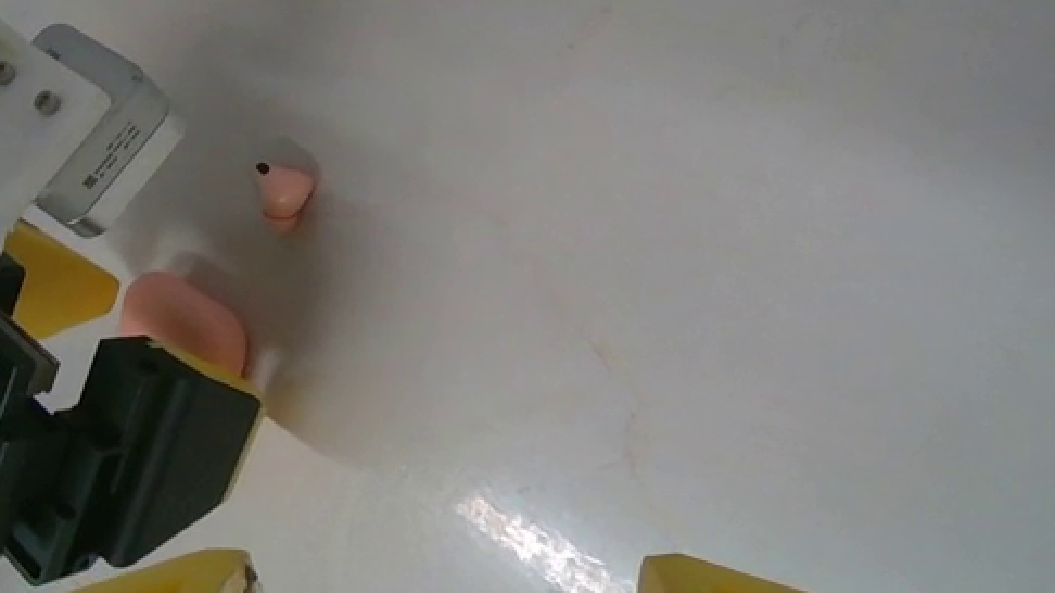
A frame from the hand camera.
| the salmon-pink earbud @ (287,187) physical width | 0.7in |
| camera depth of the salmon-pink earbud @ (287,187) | 10.7in |
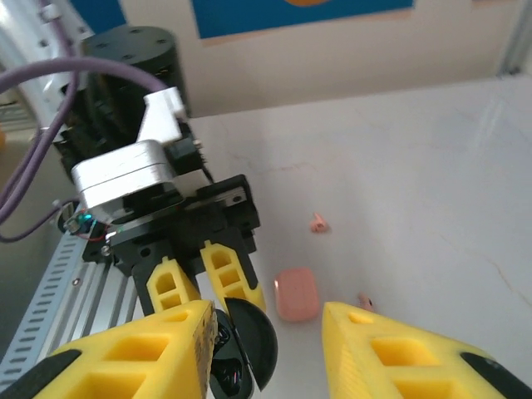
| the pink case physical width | 1.7in |
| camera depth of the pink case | 13.6in |
